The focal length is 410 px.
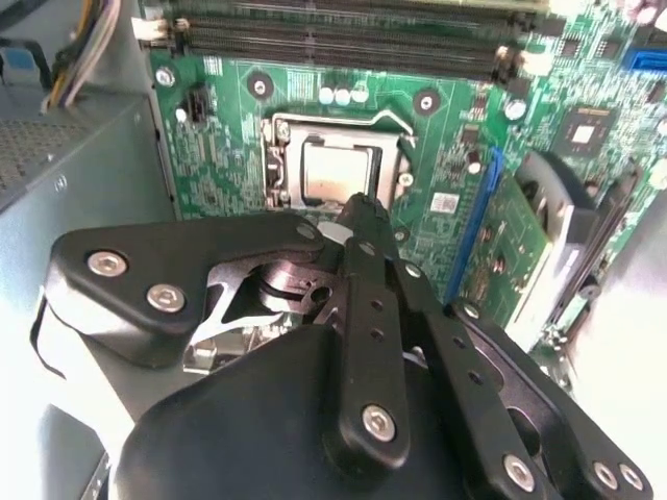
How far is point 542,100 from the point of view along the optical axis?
0.176 m

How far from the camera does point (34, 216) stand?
136mm

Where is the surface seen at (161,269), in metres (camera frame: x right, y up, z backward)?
(-0.032, -0.004, -0.077)

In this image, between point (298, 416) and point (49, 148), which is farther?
point (49, 148)

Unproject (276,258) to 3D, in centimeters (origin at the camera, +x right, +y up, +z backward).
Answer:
(-1.4, -0.3, -10.2)

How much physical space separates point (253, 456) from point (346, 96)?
0.507 ft

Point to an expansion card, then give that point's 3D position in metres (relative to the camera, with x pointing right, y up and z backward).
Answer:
[563,219], at (0.077, 0.009, -0.137)

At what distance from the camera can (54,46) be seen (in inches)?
7.50

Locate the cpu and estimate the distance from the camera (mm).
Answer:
(339,172), 201 mm

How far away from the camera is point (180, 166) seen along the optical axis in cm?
21.5

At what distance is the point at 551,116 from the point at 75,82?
20.9 cm

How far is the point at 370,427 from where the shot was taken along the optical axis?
0.061 meters

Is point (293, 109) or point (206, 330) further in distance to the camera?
point (293, 109)

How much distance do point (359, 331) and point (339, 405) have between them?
1.9 cm

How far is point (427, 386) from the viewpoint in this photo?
8.5cm

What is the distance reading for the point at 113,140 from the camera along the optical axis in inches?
6.97

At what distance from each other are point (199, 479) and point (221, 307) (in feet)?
0.160

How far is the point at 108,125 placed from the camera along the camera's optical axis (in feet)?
0.569

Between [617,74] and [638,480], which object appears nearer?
[638,480]
